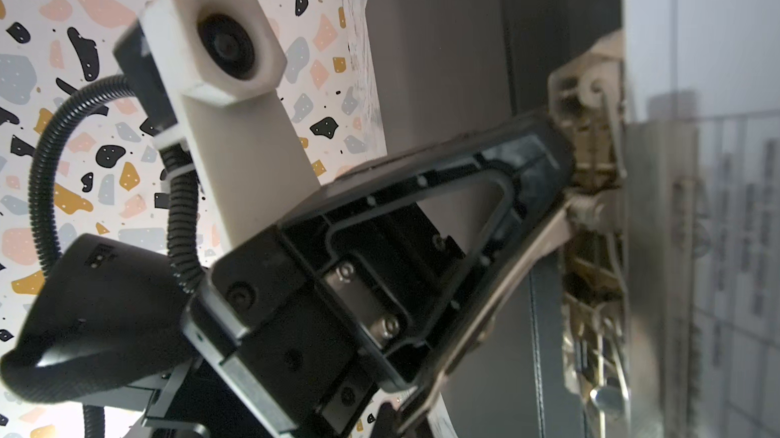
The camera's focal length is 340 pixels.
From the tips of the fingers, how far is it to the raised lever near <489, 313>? 39 mm.
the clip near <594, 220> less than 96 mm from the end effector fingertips Yes.
